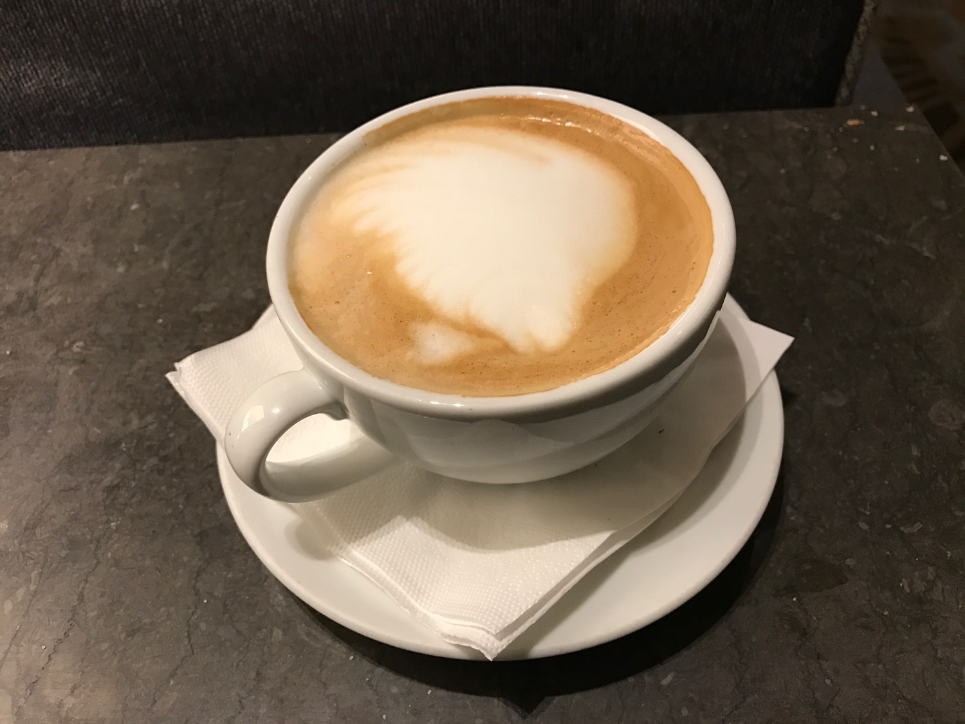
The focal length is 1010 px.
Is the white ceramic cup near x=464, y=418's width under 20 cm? Yes.
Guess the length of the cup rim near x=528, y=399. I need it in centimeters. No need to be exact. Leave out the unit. 11
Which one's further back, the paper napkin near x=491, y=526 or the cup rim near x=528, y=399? paper napkin
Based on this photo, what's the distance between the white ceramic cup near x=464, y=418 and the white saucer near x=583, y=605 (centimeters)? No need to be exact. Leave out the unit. 6
